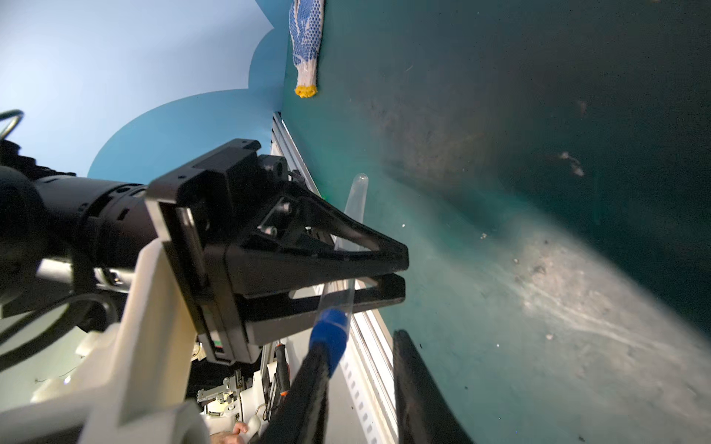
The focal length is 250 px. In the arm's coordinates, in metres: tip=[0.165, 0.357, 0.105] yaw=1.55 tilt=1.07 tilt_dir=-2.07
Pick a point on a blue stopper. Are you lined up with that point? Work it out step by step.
Blue stopper: pixel (331, 327)
Where the gripper would land if lowered vertically: (357, 349)
Offset right in the image ~ -0.003 m
Offset up in the image ~ 0.009 m
Image right, in the arm's axes = (cos(yaw), sin(yaw)) = (cos(1.55), sin(1.55)) = (0.021, 1.000)
Image up, in the arm's axes = (-sin(yaw), cos(yaw)) = (-1.000, 0.021)
Move = offset right * image right + offset up * image up = -0.003 * (0.021, 1.000) + 0.009 * (-1.000, 0.021) = (-0.009, -0.003) m
Goal = tip + move = (0.165, 0.357) + (-0.009, -0.003) = (0.156, 0.354) m
Distance to move = sqrt((-0.009)**2 + (-0.003)**2) = 0.009 m
Lined up (within 0.02 m)? 0.009 < 0.02, so yes
